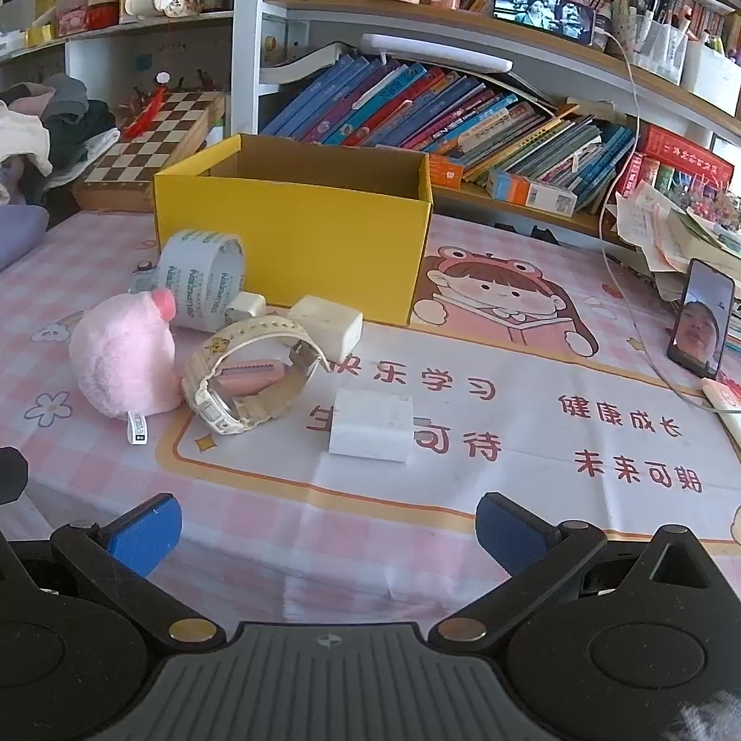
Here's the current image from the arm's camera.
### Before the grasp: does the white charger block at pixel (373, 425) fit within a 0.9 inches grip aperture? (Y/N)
N

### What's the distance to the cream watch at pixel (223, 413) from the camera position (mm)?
266 millimeters

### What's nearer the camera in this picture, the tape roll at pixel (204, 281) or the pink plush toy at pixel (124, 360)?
the pink plush toy

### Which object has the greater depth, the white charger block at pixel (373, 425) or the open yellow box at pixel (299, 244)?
the open yellow box

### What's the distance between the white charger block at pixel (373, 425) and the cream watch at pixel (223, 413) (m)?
0.089 meters

